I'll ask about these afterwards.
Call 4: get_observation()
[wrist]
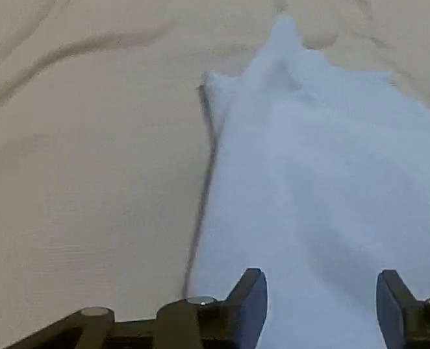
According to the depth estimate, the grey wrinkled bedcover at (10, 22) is 30.0cm from the camera.
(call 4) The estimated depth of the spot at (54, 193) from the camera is 22.6cm.
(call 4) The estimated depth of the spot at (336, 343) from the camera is 18.3cm.
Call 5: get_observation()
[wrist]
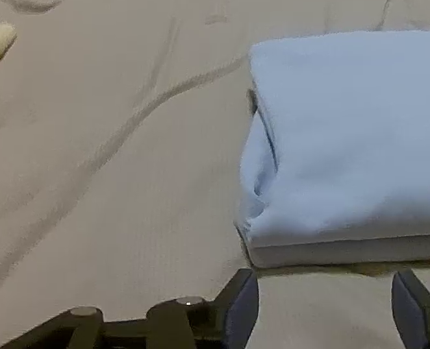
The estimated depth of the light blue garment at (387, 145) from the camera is 30.8cm.
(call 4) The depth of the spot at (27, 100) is 26.0cm.
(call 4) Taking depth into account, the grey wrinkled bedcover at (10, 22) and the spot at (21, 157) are 12.0cm apart.
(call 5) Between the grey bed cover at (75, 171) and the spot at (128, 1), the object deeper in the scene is the spot at (128, 1).
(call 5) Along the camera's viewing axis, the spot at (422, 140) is 30.5cm out.
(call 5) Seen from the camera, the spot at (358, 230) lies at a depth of 27.4cm.
